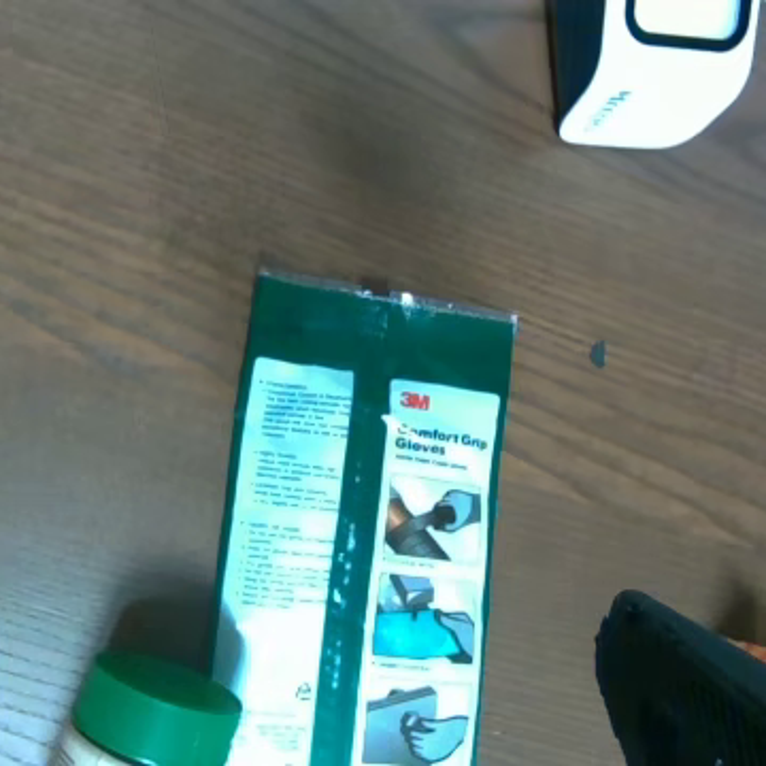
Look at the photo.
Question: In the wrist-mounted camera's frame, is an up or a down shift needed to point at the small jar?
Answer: down

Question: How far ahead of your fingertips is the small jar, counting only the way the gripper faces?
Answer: 0.104 m

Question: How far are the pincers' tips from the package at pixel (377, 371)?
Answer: 0.264 m

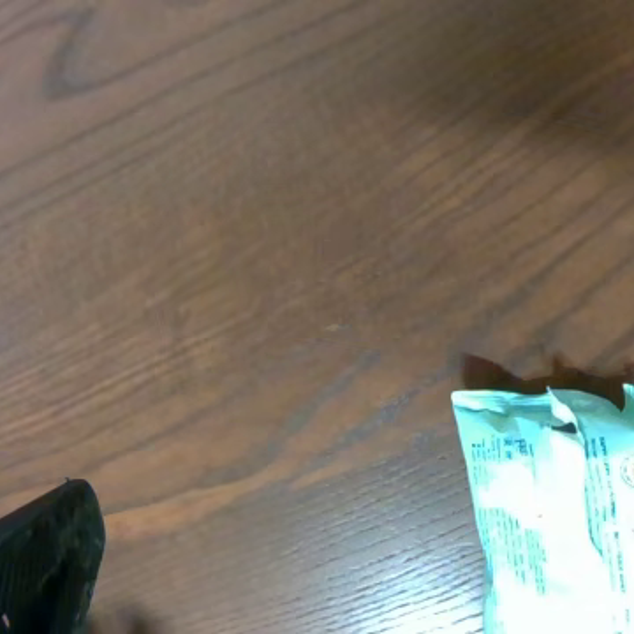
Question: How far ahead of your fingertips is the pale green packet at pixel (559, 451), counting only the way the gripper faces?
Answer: 0.105 m

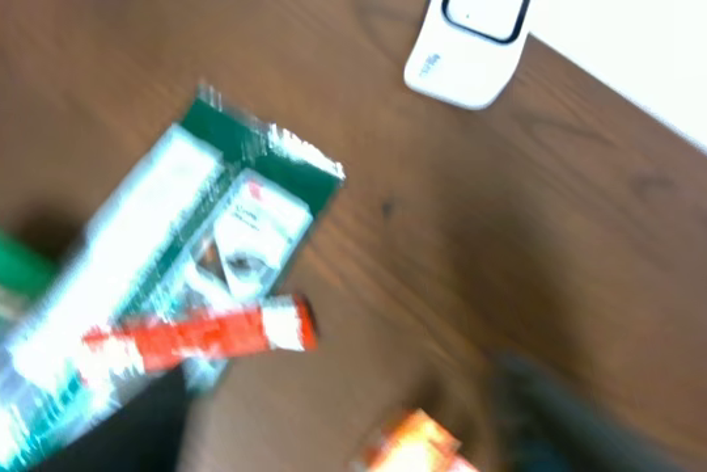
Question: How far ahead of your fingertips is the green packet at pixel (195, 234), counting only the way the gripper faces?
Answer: 0.214 m

